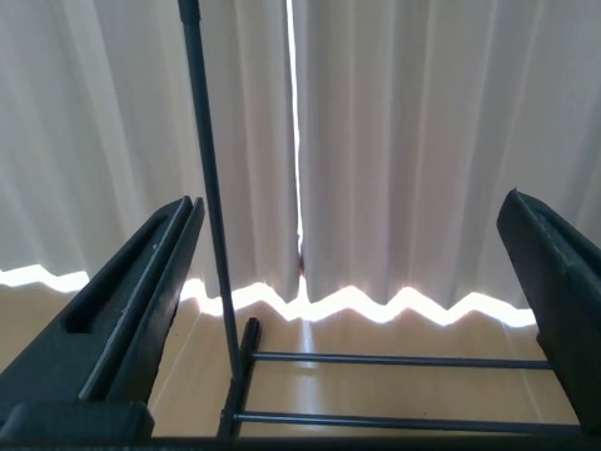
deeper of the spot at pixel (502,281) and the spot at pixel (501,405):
The spot at pixel (502,281)
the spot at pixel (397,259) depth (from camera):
1.03 metres
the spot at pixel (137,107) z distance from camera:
0.94 metres
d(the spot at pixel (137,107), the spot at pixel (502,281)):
0.99 metres
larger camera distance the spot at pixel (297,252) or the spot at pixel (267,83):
The spot at pixel (297,252)
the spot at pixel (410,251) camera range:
1.02 metres
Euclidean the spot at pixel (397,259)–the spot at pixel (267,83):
0.53 metres
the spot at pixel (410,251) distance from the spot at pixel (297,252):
0.29 metres
